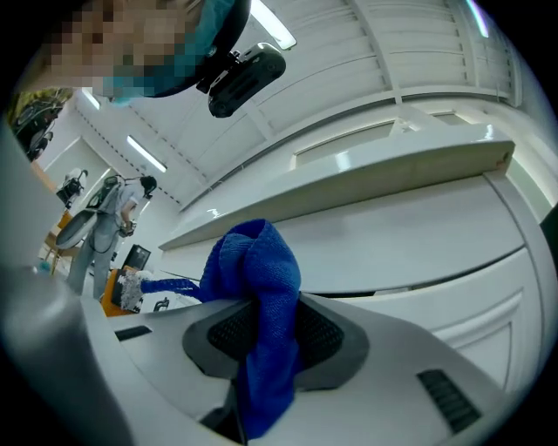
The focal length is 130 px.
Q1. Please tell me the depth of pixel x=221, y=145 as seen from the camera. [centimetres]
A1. 208.0 cm

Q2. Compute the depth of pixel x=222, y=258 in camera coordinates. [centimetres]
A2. 9.1 cm

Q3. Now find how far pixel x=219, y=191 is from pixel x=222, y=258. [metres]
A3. 2.672 m

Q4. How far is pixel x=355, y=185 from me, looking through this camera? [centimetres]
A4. 11.8 cm

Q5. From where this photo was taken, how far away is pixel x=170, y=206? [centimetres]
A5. 337.2 cm

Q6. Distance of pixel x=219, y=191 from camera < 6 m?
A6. Yes

